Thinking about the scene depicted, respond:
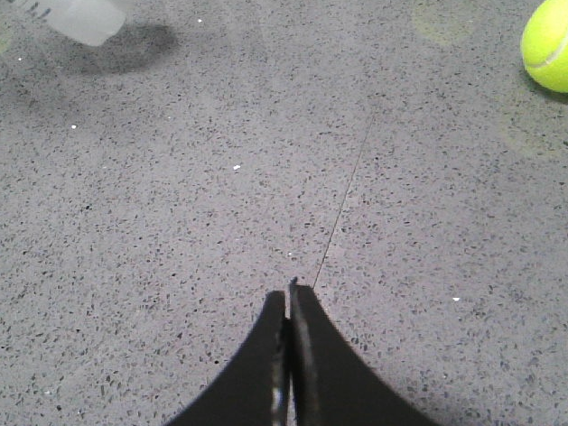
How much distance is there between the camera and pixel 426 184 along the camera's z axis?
0.264m

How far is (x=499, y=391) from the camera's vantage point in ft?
0.632

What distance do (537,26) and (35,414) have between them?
0.347 m

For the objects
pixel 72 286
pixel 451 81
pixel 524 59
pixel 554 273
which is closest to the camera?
pixel 554 273

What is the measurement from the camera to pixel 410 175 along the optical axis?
0.885 ft

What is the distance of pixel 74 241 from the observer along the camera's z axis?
0.912ft

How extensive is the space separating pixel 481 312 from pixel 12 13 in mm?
546

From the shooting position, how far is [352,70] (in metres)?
0.339

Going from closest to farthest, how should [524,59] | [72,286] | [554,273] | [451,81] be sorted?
[554,273], [72,286], [524,59], [451,81]

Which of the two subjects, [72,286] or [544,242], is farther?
[72,286]

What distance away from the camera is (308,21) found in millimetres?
389

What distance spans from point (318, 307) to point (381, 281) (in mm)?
136

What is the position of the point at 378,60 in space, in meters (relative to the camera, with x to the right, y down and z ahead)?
(0.074, -0.118, 0.341)

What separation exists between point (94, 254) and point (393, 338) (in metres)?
0.179

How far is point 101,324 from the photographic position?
0.789 ft

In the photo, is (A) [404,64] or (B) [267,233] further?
(A) [404,64]

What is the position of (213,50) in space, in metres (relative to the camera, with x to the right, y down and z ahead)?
(-0.061, -0.141, 0.383)

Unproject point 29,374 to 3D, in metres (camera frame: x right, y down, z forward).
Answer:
(-0.129, 0.082, 0.230)

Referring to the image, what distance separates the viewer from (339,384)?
7.2cm

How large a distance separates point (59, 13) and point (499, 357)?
38.2cm

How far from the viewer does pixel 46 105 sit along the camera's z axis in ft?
1.213

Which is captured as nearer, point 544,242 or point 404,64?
point 544,242

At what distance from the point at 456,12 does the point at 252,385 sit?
379mm
